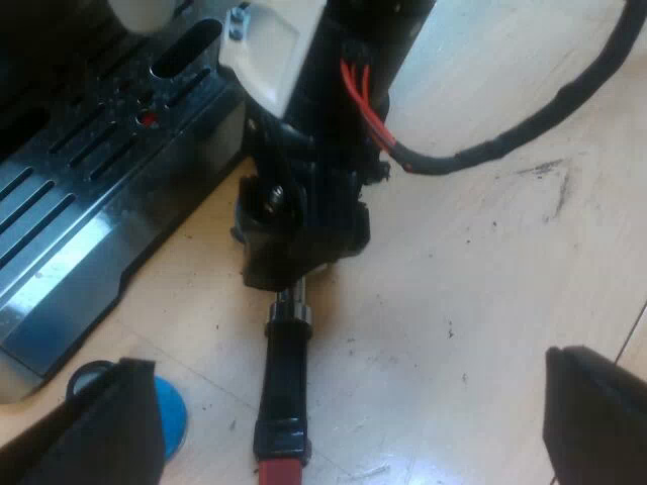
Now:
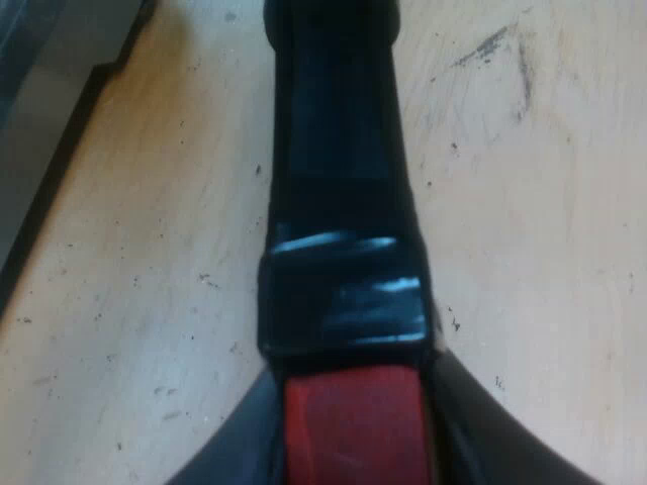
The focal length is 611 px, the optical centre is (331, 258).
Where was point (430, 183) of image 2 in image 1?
[469, 241]
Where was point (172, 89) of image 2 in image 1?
hidden
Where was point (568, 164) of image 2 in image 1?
[569, 261]
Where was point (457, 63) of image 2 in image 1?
[518, 172]
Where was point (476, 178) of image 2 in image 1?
[502, 248]
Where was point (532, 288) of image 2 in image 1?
[511, 329]
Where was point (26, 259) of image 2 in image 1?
[202, 201]
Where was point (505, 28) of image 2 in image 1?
[561, 160]
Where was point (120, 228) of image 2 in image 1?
hidden
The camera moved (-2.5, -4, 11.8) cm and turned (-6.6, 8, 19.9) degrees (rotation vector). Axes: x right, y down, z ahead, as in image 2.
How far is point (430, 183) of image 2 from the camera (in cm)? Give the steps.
Match in image 1: (469, 241)
Lens distortion: small
Without the rotation = (469, 241) rotated by (6.6, -8, -19.9) degrees = (358, 141)
Disparity in x = 358 - 430 = -72 px
Pixels from centre = 358 - 331 = 27 px
Depth = (focal length * move right - pixels from centre * move ahead) / disparity = (611 * (-2.5) - 27 * 11.8) / (-72) = (-1527.5 - 318.6) / (-72) = -1846.1 / (-72) = 25.6 cm
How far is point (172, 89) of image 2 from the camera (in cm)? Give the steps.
Match in image 1: hidden, so can't triangulate
Depth by eye ≈ 28.0 cm
